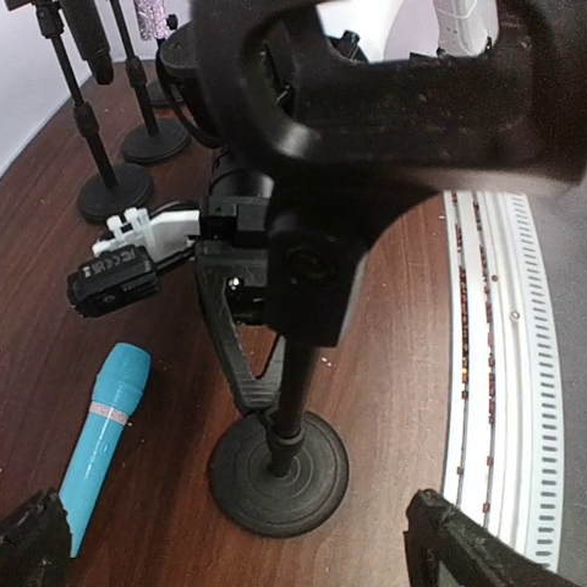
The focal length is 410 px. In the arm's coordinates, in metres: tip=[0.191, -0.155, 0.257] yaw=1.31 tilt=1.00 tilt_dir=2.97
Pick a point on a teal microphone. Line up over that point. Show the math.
Teal microphone: at (107, 428)
Spot straight below the gripper: (277, 534)
Gap right in the picture: about -0.142 m
Gap up in the picture: about 0.084 m
Picture right, in the arm's axes = (cos(yaw), sin(yaw)) = (cos(1.31), sin(1.31)) = (0.258, 0.966)
Picture up, in the arm's axes = (-sin(yaw), cos(yaw)) = (-0.966, 0.258)
Move = gap right * picture right + gap up * picture up = -0.142 * (0.258, 0.966) + 0.084 * (-0.966, 0.258) = (-0.118, -0.115) m
New position = tip + move = (0.191, -0.155) + (-0.118, -0.115) = (0.073, -0.270) m
Length of the move = sqrt((-0.118)^2 + (-0.115)^2) = 0.165 m
Lined up before moving (within 0.02 m)? 0.165 >= 0.02, so no
